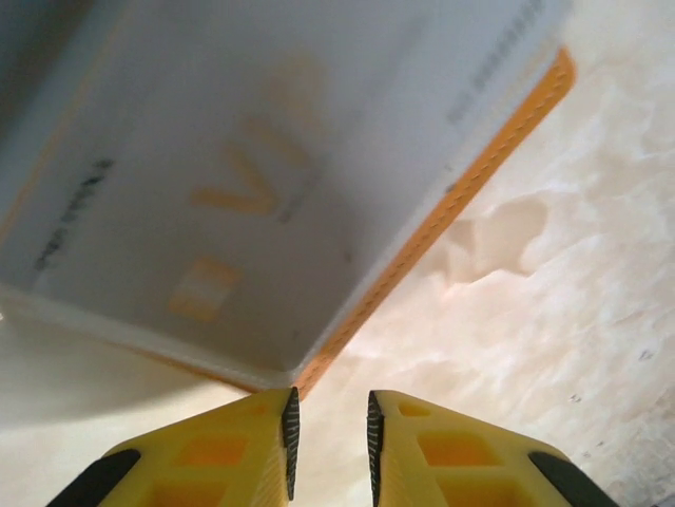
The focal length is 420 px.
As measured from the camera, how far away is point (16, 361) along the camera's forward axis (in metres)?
0.076

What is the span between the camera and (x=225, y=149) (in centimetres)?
7.5

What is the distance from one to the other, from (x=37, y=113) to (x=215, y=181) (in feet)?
0.093

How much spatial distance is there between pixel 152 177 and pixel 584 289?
0.155 meters

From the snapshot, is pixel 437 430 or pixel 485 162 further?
pixel 485 162

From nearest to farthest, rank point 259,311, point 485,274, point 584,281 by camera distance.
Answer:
1. point 259,311
2. point 485,274
3. point 584,281

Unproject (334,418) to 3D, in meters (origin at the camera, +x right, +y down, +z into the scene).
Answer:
(0.001, 0.049, 0.124)

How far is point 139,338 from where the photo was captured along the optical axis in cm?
8.4

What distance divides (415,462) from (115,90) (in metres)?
0.073

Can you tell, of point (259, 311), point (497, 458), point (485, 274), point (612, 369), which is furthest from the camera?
point (612, 369)

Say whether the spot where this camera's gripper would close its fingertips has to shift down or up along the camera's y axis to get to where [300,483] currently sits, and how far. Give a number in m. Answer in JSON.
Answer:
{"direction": "down", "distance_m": 0.038}

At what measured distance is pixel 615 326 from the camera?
0.183 metres

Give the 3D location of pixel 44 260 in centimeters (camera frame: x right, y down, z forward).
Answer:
(-4.8, 0.1, 7.0)

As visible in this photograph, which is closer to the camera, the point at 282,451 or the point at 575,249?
the point at 282,451

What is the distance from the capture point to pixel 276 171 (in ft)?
0.267

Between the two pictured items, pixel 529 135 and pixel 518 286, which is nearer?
pixel 529 135

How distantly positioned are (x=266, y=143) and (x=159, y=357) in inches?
1.99

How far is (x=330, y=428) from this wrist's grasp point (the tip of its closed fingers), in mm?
36

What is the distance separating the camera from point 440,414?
0.248 feet

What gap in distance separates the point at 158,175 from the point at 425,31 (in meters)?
0.058

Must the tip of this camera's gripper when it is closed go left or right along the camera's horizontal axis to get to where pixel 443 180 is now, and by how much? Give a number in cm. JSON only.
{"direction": "right", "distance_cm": 2.7}

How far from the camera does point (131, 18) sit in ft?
0.200

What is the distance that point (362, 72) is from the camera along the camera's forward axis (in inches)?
3.16

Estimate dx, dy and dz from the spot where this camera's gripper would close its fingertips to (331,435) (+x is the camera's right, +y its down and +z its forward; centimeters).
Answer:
(0.0, 2.1, 3.3)

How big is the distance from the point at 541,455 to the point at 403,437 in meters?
0.021

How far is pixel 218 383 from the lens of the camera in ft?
0.325

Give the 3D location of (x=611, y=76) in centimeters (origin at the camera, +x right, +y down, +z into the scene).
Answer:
(7.6, -4.9, 11.1)
